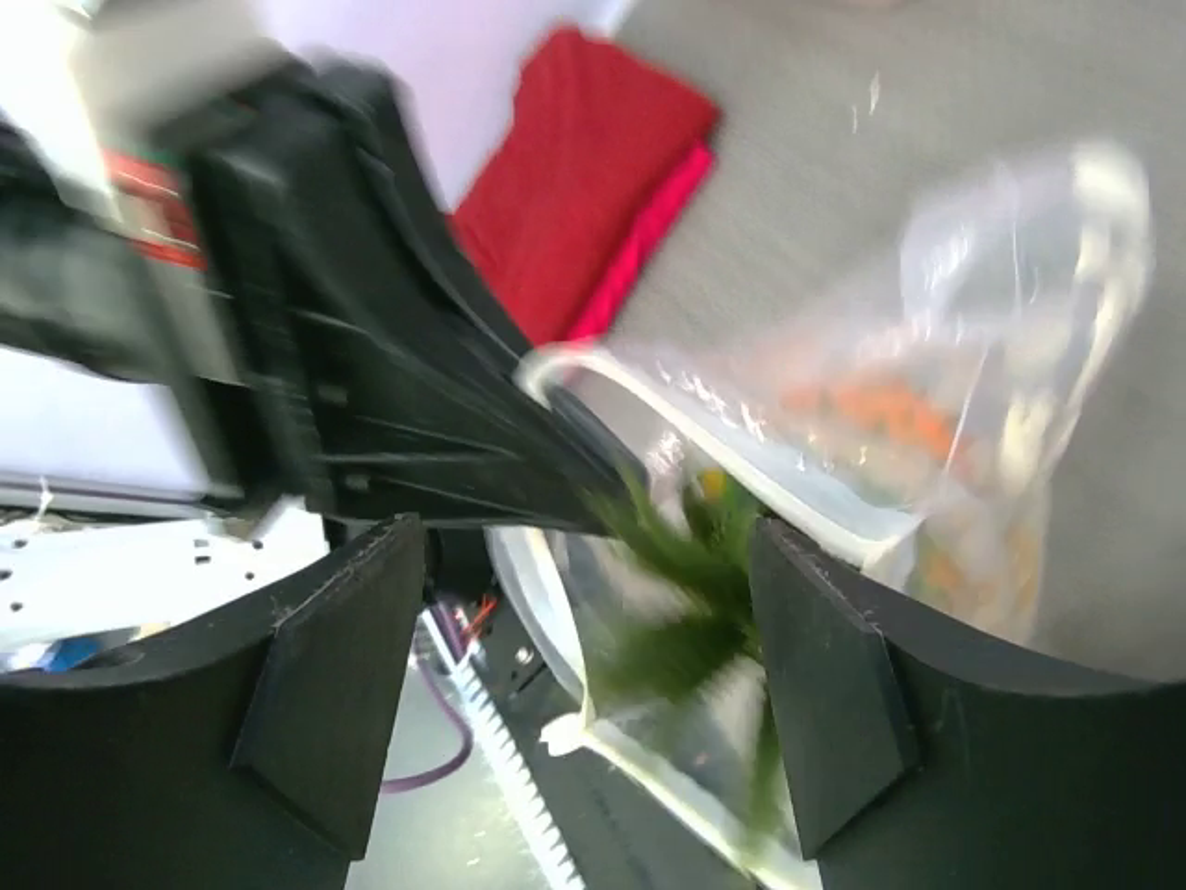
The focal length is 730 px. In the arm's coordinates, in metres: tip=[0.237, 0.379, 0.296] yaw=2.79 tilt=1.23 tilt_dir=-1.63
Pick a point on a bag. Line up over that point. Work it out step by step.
Bag: pixel (899, 418)
Where the gripper would land: (708, 553)
Offset right in the image ≈ -0.009 m, ignoring height (the point only appears right of the landing spot because of the viewpoint)
Offset up in the image ≈ 0.091 m
Image right, in the arm's axes = (cos(yaw), sin(yaw)) = (cos(2.79), sin(2.79)) = (-0.939, 0.344)
Image up, in the arm's axes = (-sin(yaw), cos(yaw)) = (-0.344, -0.939)
Move = offset right × image right + offset up × image up = -0.009 × (-0.939, 0.344) + 0.091 × (-0.344, -0.939) = (-0.023, -0.089) m
Goal = tip + move = (0.237, 0.379) + (-0.023, -0.089) = (0.214, 0.290) m
Distance to move = √((-0.023)² + (-0.089)²) = 0.092 m
Lined up before the move (within 0.02 m)? 0.092 ≥ 0.02, so no
